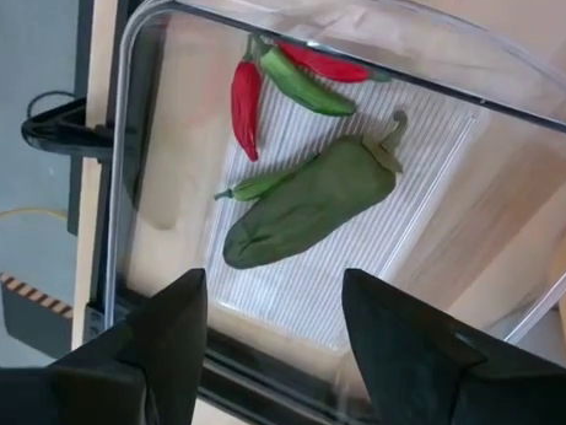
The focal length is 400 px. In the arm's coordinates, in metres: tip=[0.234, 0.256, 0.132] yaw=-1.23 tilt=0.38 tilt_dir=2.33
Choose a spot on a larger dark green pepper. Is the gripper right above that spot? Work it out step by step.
Larger dark green pepper: pixel (341, 183)
Going straight down, the gripper lands at: (334, 160)
Gap right in the picture: about 0.006 m
Gap up in the picture: about -0.011 m
Picture right, in the arm's axes = (cos(yaw), sin(yaw)) = (cos(-1.23), sin(-1.23)) = (0.334, -0.942)
Picture up, in the arm's axes = (-sin(yaw), cos(yaw)) = (0.942, 0.334)
Move = gap right * picture right + gap up * picture up = 0.006 * (0.334, -0.942) + (-0.011) * (0.942, 0.334) = (-0.008, -0.009) m
New position = tip + move = (0.234, 0.256) + (-0.008, -0.009) = (0.226, 0.247) m
Length of the move = sqrt((-0.008)^2 + (-0.009)^2) = 0.012 m
Lined up (within 0.02 m)? 0.012 < 0.02, so yes
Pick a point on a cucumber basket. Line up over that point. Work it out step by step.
Cucumber basket: pixel (500, 166)
Going straight down, the gripper lands at: (334, 160)
Gap right in the picture: about 0.081 m
Gap up in the picture: about -0.004 m
Picture right, in the arm's axes = (cos(yaw), sin(yaw)) = (cos(-1.23), sin(-1.23)) = (0.334, -0.942)
Picture up, in the arm's axes = (-sin(yaw), cos(yaw)) = (0.942, 0.334)
Move = gap right * picture right + gap up * picture up = 0.081 * (0.334, -0.942) + (-0.004) * (0.942, 0.334) = (0.023, -0.078) m
New position = tip + move = (0.234, 0.256) + (0.023, -0.078) = (0.257, 0.178) m
Length of the move = sqrt(0.023^2 + (-0.078)^2) = 0.081 m
Lined up already (within 0.02 m)? 0.081 >= 0.02, so no
